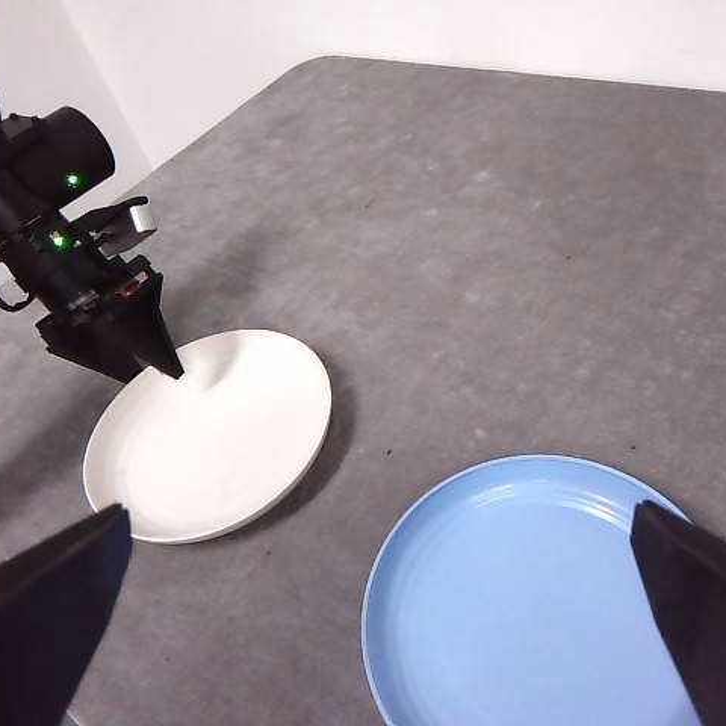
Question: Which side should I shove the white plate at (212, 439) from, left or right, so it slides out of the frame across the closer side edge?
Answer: Right

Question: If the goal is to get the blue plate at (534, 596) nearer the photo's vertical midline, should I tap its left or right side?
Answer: Right

